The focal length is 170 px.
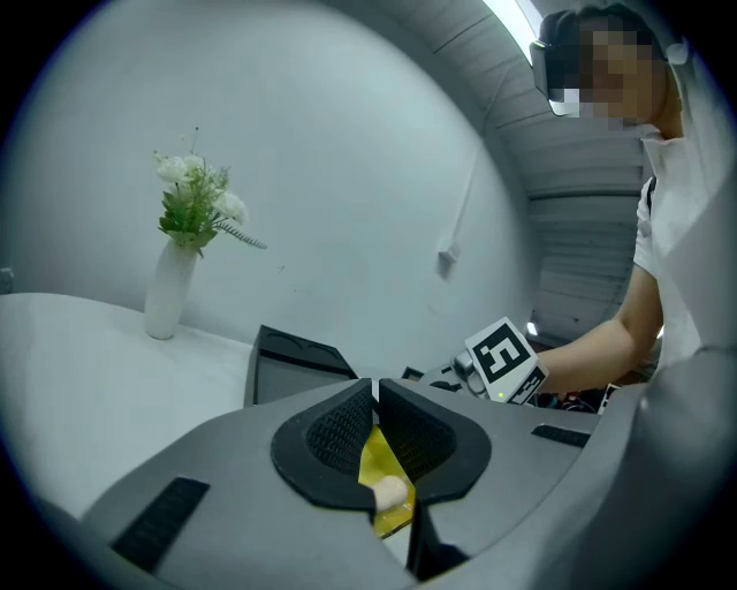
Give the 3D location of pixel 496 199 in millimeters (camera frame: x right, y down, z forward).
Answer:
(820, -625, 932)

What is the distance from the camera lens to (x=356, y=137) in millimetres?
442

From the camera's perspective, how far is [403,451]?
0.249ft

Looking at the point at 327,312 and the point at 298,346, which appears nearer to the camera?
the point at 298,346

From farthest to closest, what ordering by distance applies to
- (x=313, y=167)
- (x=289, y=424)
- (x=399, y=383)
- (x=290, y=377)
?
(x=313, y=167)
(x=290, y=377)
(x=399, y=383)
(x=289, y=424)

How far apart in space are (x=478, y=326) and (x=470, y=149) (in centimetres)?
106.3

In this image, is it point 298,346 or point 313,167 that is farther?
point 313,167

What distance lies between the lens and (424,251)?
0.657m

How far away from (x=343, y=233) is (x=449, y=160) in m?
0.654

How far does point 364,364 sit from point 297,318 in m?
0.292

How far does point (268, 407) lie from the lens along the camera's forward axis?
64mm

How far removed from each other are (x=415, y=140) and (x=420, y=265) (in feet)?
1.686

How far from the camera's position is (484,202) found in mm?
850

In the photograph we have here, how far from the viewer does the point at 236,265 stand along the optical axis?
358mm

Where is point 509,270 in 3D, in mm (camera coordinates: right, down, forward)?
(1074, -187, 1165)

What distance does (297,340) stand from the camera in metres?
0.379

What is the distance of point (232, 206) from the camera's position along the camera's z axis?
20.9cm
